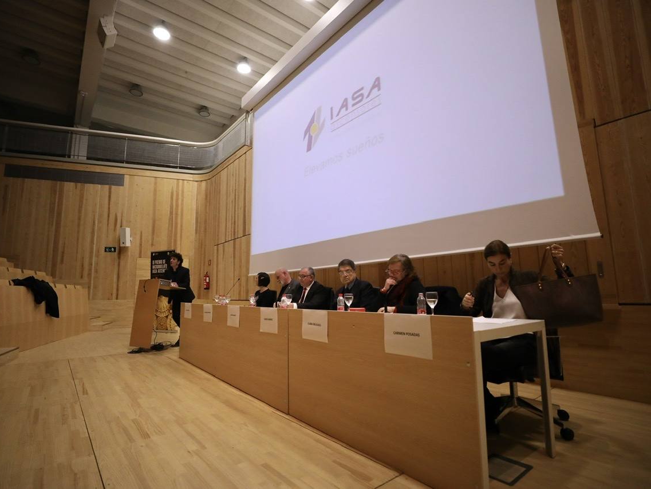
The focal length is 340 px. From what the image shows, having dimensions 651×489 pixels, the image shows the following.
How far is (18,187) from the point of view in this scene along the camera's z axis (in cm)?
621

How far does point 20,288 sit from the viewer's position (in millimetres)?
3447

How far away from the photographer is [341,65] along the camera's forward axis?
11.9 feet

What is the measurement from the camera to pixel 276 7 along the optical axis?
5165mm

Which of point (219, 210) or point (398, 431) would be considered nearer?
point (398, 431)

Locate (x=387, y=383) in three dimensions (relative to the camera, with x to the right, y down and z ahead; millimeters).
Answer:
(228, 515, 1263)

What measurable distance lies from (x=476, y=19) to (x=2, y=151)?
8.19 metres

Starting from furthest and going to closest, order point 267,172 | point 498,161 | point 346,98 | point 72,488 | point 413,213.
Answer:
point 267,172
point 346,98
point 413,213
point 498,161
point 72,488

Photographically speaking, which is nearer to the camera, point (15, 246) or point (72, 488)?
point (72, 488)

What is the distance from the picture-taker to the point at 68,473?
1.17 m

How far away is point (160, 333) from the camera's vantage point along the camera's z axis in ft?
16.6

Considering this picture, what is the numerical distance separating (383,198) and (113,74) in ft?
22.5

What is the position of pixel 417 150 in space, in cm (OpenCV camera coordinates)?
(73, -75, 272)

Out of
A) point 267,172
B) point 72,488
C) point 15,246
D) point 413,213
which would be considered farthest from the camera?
point 15,246

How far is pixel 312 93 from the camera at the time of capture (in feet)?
13.2

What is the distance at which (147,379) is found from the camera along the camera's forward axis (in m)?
2.47

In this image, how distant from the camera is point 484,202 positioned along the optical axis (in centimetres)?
231

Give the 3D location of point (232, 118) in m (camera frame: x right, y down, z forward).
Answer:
(-2.38, -3.21, 8.54)

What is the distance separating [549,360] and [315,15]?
5.73 m

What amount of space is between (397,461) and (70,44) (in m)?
8.17

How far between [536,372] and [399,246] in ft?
4.53

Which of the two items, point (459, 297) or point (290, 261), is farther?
point (290, 261)

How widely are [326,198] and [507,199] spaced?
1.80 meters
